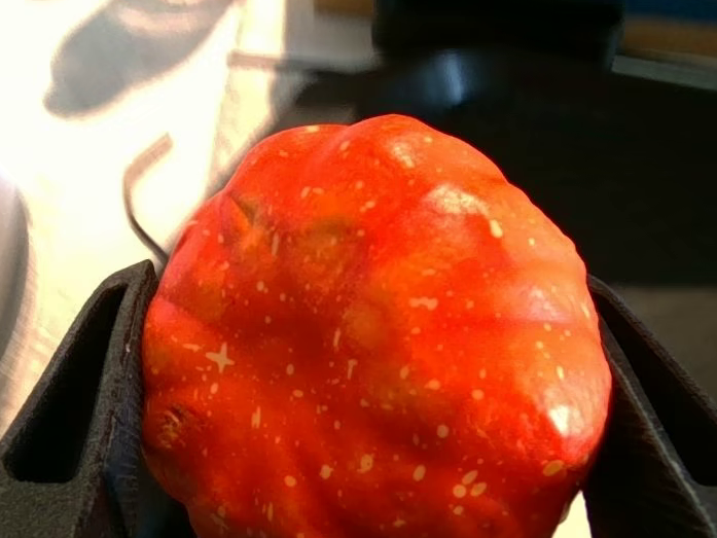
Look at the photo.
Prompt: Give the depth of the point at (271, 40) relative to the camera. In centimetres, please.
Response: 30.0 centimetres

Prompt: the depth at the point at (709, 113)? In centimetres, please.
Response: 24.0 centimetres

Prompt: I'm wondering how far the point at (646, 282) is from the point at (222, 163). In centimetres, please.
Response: 15.0 centimetres

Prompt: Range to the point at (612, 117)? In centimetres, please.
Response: 24.6 centimetres

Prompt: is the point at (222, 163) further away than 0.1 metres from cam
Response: Yep

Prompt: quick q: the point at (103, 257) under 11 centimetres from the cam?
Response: Nope

